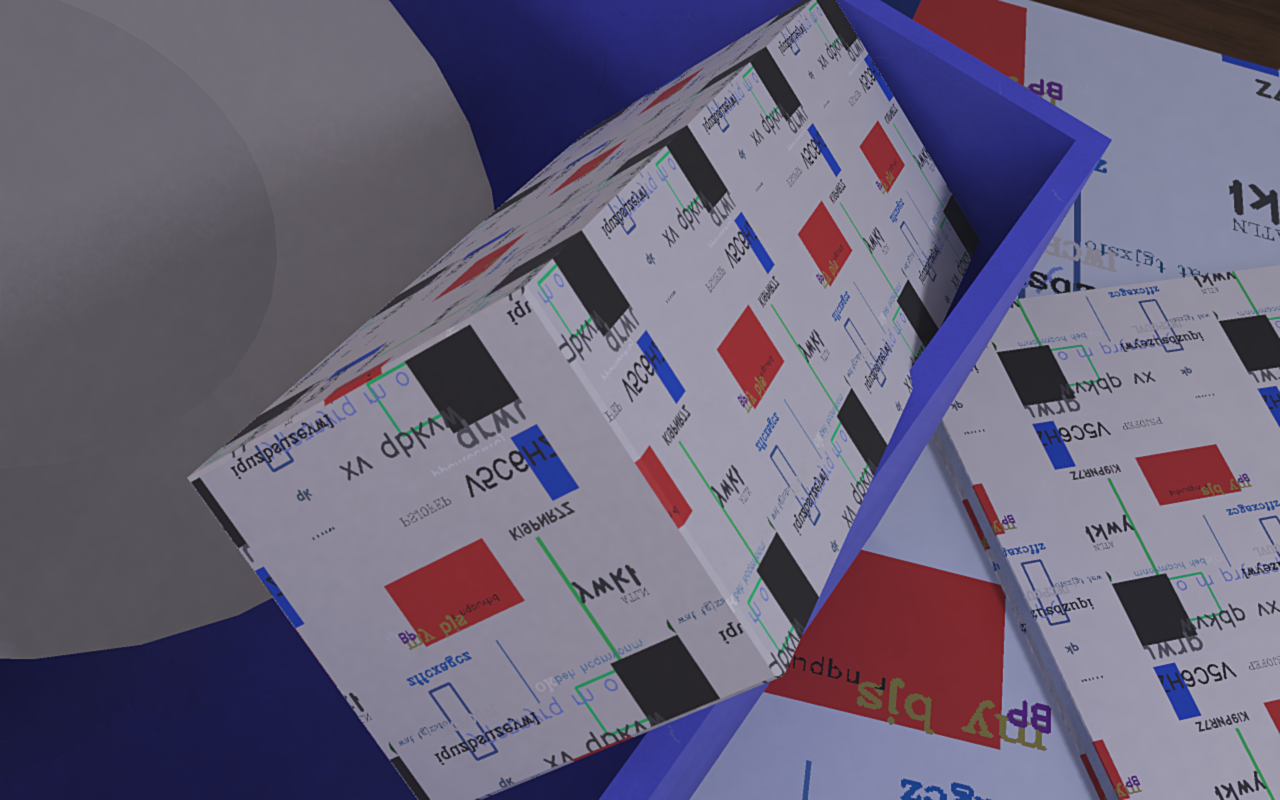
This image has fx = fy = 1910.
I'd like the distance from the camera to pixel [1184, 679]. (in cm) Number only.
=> 55.0
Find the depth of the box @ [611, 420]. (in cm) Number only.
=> 27.6
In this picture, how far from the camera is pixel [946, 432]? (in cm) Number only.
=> 58.8
